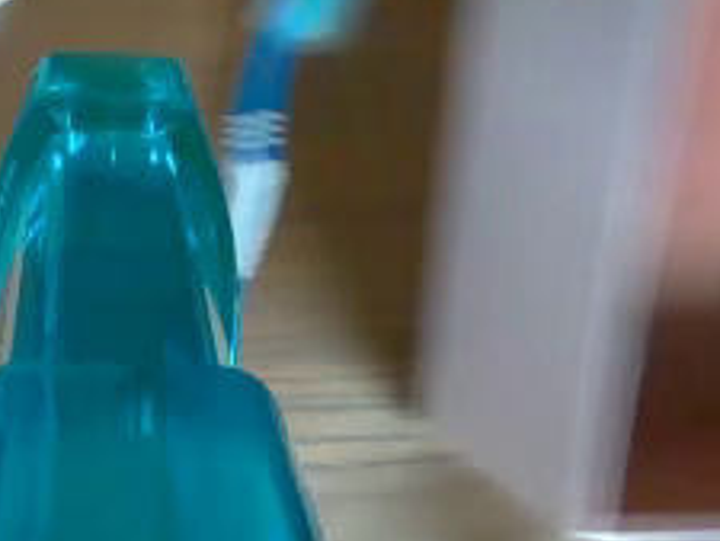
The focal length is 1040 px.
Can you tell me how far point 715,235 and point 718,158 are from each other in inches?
1.05

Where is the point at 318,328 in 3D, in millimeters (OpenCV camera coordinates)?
(-15, 19, 347)

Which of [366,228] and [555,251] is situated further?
[366,228]

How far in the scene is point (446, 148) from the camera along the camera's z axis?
35.3 centimetres

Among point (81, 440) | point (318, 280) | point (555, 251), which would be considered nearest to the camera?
point (81, 440)

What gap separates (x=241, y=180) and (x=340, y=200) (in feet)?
0.118

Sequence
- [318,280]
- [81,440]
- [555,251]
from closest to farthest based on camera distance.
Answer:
1. [81,440]
2. [555,251]
3. [318,280]

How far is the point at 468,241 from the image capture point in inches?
13.51

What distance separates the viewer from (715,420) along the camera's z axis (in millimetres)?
416

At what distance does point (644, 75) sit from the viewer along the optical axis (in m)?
0.275

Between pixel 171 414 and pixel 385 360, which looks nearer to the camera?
pixel 171 414

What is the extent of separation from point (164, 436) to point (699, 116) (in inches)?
13.71

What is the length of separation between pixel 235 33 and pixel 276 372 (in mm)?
109

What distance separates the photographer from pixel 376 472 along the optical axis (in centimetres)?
36.5

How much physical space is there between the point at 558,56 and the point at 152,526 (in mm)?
249

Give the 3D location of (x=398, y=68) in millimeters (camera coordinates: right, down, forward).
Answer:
(10, -63, 341)

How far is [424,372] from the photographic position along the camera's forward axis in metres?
0.365

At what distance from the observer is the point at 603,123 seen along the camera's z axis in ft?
0.934

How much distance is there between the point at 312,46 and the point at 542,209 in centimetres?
8.3

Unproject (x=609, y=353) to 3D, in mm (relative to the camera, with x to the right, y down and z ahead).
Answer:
(61, 22, 284)

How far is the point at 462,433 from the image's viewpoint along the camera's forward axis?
1.132ft

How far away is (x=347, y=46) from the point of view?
0.332 metres
